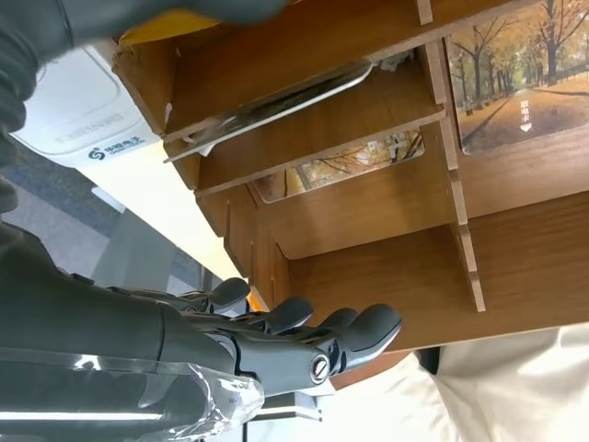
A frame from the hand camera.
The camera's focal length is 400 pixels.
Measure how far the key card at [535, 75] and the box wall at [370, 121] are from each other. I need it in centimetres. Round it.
8 cm

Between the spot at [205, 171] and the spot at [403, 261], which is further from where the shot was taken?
The spot at [403, 261]

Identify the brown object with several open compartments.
It is a wooden shelf or organizer with dividers.

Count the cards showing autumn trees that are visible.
There are two cards showing autumn trees.

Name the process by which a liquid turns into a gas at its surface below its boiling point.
Evaporation

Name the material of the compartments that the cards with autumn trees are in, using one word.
Wood

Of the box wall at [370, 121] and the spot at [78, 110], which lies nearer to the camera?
The box wall

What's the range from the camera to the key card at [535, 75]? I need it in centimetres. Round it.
17 cm

